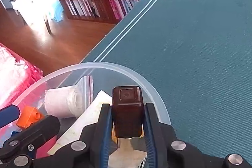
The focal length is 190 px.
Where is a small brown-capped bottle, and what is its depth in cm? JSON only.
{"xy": [128, 117], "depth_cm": 11.1}
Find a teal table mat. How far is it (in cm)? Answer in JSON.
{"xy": [236, 40], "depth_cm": 22.4}
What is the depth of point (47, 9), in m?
2.316
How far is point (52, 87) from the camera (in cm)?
24.8
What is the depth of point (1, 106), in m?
1.019
